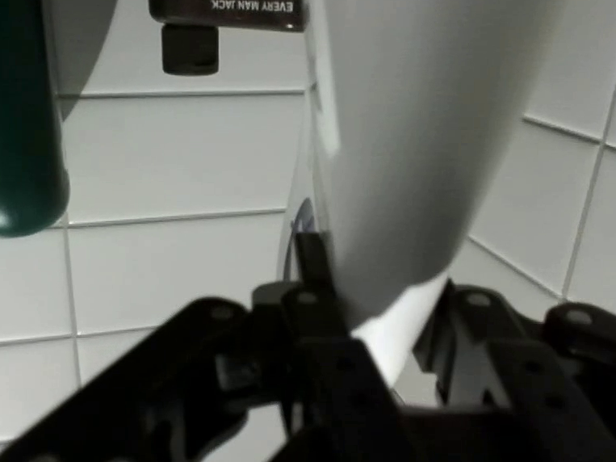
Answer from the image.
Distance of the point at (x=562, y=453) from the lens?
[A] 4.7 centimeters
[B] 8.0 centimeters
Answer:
[B]
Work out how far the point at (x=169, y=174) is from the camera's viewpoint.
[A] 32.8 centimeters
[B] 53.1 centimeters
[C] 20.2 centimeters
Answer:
[A]
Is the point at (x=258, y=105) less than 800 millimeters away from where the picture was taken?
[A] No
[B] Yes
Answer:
[B]
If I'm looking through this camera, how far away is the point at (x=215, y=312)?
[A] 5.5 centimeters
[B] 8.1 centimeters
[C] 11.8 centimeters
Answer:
[C]
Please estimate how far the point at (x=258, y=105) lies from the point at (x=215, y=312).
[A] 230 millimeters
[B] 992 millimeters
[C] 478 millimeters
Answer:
[A]
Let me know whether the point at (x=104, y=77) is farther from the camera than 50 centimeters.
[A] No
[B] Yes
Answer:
[A]
